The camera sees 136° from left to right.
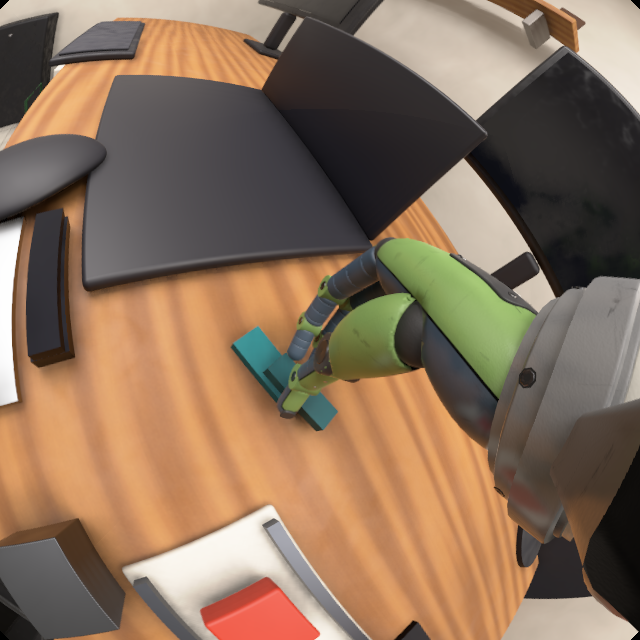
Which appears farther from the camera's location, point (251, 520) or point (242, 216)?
point (242, 216)

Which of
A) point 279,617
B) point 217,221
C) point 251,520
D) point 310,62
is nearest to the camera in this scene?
point 279,617

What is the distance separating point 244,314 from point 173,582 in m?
0.21

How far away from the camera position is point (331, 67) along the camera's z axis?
11.19 inches

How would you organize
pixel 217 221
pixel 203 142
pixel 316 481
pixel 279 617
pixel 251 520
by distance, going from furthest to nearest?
pixel 203 142
pixel 217 221
pixel 316 481
pixel 251 520
pixel 279 617

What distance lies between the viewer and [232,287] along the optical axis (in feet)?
0.72

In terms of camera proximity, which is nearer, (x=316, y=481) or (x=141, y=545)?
(x=141, y=545)

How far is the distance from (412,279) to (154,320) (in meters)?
0.17

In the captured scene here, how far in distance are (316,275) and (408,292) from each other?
19.7 cm

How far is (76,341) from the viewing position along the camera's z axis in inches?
5.18

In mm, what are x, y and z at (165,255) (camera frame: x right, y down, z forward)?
(-120, -50, 180)

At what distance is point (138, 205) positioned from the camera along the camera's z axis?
18.2cm

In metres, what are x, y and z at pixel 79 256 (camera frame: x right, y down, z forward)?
(-0.194, -0.051, 0.151)

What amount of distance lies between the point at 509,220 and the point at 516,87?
0.83 m

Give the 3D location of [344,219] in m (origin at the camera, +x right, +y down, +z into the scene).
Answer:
(0.031, -0.128, 0.326)

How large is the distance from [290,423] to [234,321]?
91 mm

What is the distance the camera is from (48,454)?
91mm

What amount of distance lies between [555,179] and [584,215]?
2.96 inches

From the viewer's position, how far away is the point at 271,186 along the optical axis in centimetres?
28.1

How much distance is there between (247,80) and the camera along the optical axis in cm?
46.0

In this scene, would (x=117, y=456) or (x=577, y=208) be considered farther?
(x=577, y=208)

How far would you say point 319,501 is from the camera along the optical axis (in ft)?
0.58

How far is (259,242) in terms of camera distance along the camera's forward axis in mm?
236
